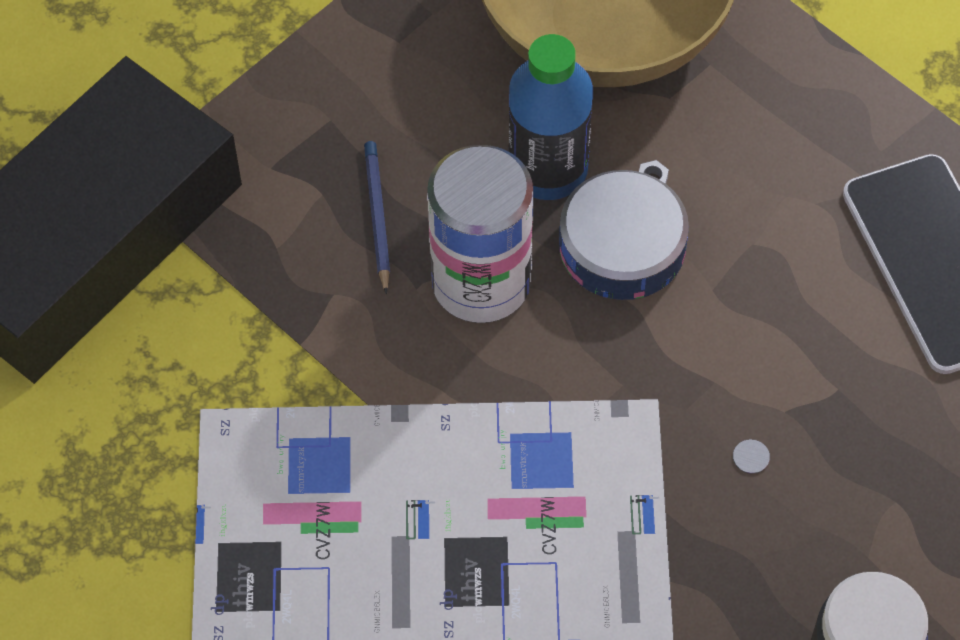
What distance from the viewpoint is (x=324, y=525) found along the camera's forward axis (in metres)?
1.552

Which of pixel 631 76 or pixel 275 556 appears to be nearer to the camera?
pixel 275 556

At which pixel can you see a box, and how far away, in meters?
[101, 208], 1.591 meters

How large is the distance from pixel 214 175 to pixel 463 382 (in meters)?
0.217

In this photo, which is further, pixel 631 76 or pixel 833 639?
pixel 631 76

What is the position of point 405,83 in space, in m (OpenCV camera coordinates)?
(-0.052, -0.165, 1.714)

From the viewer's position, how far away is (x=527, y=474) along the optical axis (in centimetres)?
156.8

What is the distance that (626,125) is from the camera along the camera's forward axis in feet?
5.565

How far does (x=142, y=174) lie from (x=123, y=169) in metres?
0.013

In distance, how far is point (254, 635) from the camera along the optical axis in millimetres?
1517

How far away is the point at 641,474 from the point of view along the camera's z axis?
1.568m

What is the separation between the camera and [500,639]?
151.4 cm

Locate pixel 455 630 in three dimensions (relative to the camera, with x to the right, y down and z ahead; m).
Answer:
(-0.015, 0.192, 1.517)

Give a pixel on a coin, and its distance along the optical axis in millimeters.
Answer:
(751, 456), 1571 millimeters

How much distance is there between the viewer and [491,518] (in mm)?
1554

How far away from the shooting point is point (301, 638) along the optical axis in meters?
1.515

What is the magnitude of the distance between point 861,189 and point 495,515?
34.3 centimetres

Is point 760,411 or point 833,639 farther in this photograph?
point 760,411

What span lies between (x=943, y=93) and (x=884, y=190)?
0.325 ft
